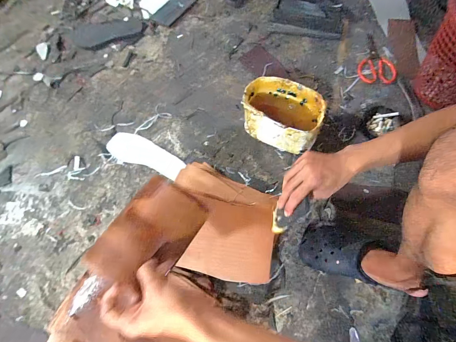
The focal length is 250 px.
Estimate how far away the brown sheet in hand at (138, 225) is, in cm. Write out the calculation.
Edges: (187, 192), (109, 283)
True span ≈ 18.2 cm
Span in the image = sqrt((187 - 109)^2 + (283 - 192)^2) = 120 px
Distance from the camera = focal length * true span / span in the image = 250 * 18.2 / 120 = 37.9 cm
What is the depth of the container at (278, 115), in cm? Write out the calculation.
Edges: (242, 97), (320, 130)
True span ≈ 22.0 cm
Span in the image = sqrt((320 - 242)^2 + (130 - 97)^2) = 85 px
Distance from the camera = focal length * true span / span in the image = 250 * 22.0 / 85 = 64.7 cm
